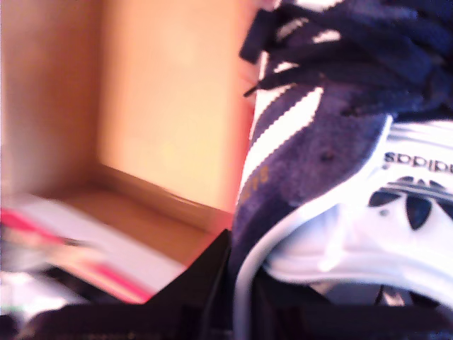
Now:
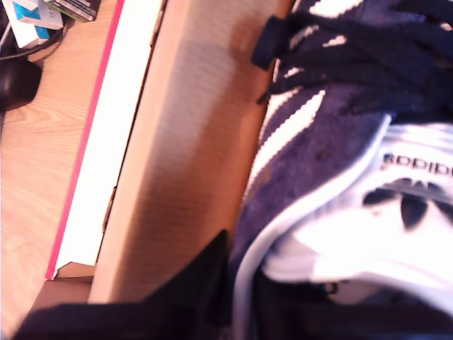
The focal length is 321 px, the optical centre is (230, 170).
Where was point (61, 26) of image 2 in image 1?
out of view
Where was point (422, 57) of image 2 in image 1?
moved
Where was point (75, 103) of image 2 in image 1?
out of view
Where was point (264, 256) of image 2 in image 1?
moved
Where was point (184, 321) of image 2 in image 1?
on the gripper
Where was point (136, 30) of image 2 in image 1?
out of view
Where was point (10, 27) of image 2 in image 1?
out of view
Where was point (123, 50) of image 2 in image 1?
out of view
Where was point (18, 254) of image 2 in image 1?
out of view
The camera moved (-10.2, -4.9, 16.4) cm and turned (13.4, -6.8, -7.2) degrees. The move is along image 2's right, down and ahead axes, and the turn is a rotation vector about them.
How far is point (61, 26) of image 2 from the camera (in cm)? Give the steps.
In image 1: out of view, so can't triangulate
Depth by eye ≈ 44.3 cm
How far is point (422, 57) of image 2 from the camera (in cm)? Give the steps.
In image 1: it moved, so can't triangulate
Depth by eye ≈ 8.4 cm
